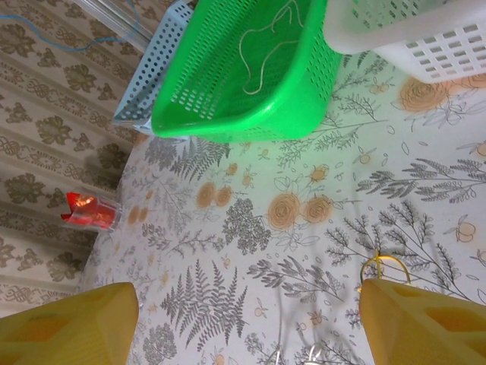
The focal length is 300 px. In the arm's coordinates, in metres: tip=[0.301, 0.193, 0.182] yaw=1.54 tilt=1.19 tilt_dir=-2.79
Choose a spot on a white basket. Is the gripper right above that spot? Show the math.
White basket: pixel (418, 36)
Where the gripper would land: (419, 337)
Error right in the image: about 0.076 m
Error up in the image: about 0.137 m
Image right, in the arm's axes = (cos(yaw), sin(yaw)) = (cos(1.54), sin(1.54)) = (0.031, 1.000)
Image up, in the arm's axes = (-sin(yaw), cos(yaw)) = (-1.000, 0.031)
Move = error right * image right + error up * image up = 0.076 * (0.031, 1.000) + 0.137 * (-1.000, 0.031) = (-0.135, 0.080) m
New position = tip + move = (0.301, 0.193) + (-0.135, 0.080) = (0.166, 0.273) m
Distance to move = sqrt((-0.135)^2 + 0.080^2) = 0.157 m
Lined up (within 0.02 m)? 0.157 >= 0.02, so no
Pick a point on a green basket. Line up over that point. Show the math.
Green basket: pixel (203, 102)
Where the gripper would land: (419, 337)
Error right in the image: about -0.190 m
Error up in the image: about 0.338 m
Image right, in the arm's axes = (cos(yaw), sin(yaw)) = (cos(1.54), sin(1.54)) = (0.031, 1.000)
Image up, in the arm's axes = (-sin(yaw), cos(yaw)) = (-1.000, 0.031)
Move = error right * image right + error up * image up = -0.190 * (0.031, 1.000) + 0.338 * (-1.000, 0.031) = (-0.344, -0.180) m
New position = tip + move = (0.301, 0.193) + (-0.344, -0.180) = (-0.043, 0.013) m
Distance to move = sqrt((-0.344)^2 + (-0.180)^2) = 0.388 m
Lined up to begin with (within 0.02 m)? 0.388 >= 0.02, so no
